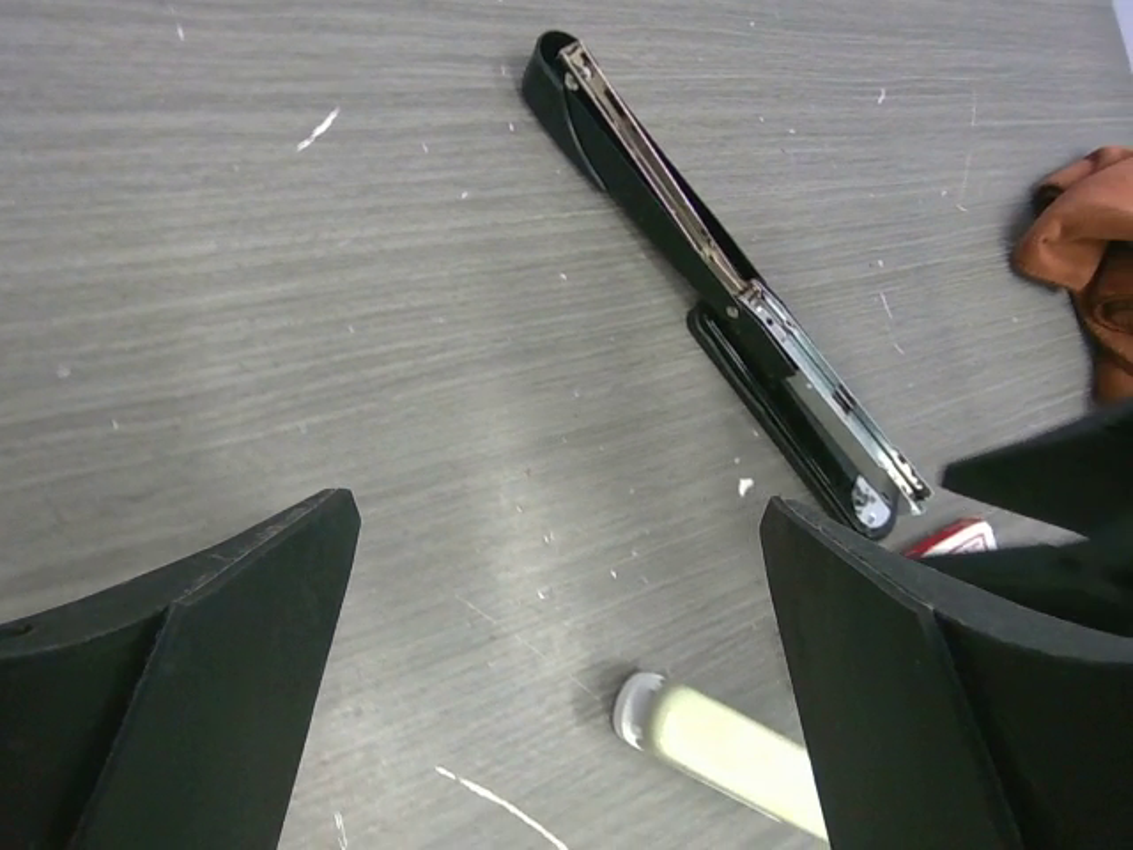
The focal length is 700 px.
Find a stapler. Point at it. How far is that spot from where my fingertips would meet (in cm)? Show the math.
Where the fingertips would meet: pixel (556, 507), depth ≈ 14.9 cm
Stapler: pixel (746, 328), depth ≈ 31.4 cm
Ahead = object depth - fingertip depth = 31.4 - 14.9 = 16.5 cm
Right of the fingertips ≈ 8.3 cm
Down from the fingertips ≈ -6.2 cm
Distance = sqrt(ahead^2 + right^2 + down^2) = sqrt(16.5^2 + 8.3^2 + (-6.2)^2) = 19.5 cm
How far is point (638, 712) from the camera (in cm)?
27.7
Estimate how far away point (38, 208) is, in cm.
22.4
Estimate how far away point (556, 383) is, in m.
0.297
